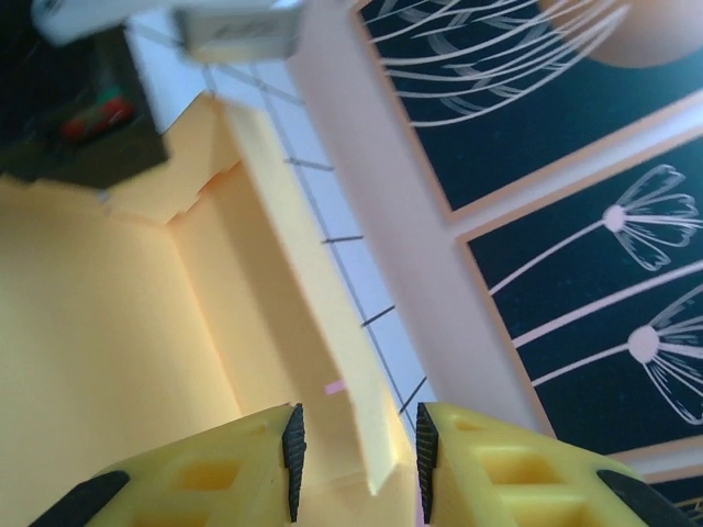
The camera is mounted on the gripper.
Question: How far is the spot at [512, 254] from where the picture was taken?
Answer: 54.4 cm

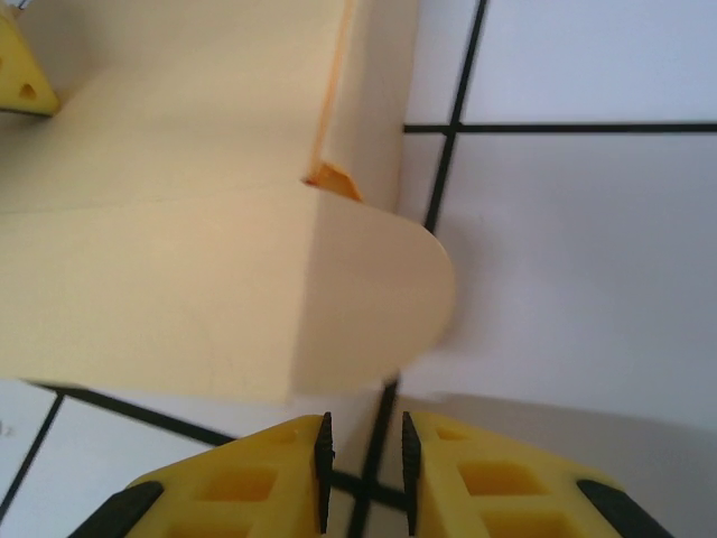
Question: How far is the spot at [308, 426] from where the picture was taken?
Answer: 8.1 cm

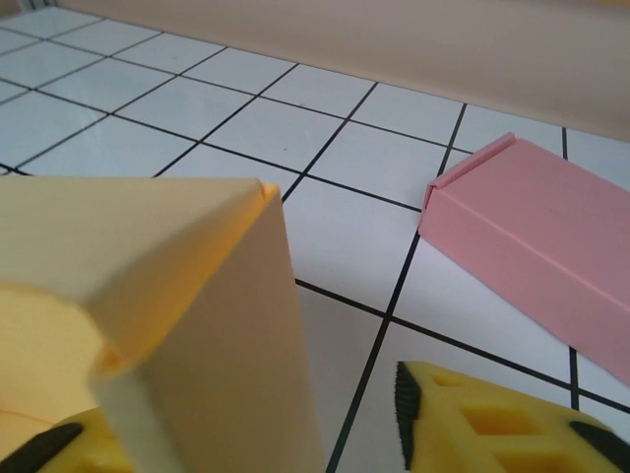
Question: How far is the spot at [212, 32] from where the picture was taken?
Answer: 52.5 cm

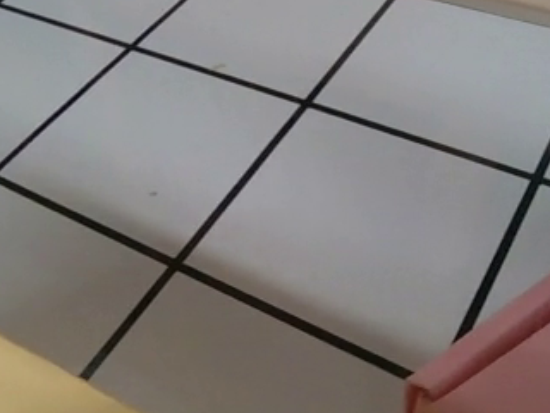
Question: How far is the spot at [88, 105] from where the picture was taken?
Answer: 31.1 cm

